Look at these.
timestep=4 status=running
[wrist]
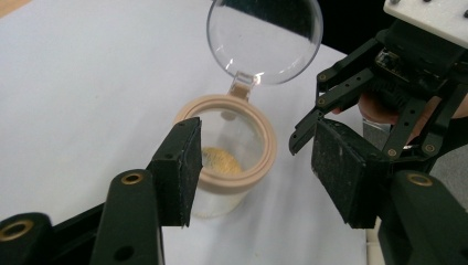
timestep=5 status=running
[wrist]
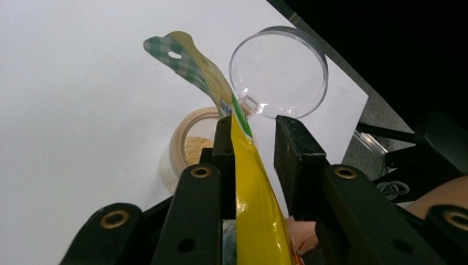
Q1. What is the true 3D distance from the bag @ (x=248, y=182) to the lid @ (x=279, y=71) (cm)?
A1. 14.0

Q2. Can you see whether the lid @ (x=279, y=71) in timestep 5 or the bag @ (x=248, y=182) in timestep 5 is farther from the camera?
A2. lid

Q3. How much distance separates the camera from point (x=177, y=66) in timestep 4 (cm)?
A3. 33.0

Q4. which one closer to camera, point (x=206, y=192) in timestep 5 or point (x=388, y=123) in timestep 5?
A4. point (x=206, y=192) in timestep 5

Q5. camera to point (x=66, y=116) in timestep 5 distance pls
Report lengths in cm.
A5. 25.4

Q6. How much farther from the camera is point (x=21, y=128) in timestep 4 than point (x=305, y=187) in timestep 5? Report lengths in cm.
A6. 15.3

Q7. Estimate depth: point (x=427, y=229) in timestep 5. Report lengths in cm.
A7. 6.4

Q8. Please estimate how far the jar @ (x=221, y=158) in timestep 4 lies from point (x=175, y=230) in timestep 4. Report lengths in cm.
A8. 8.7

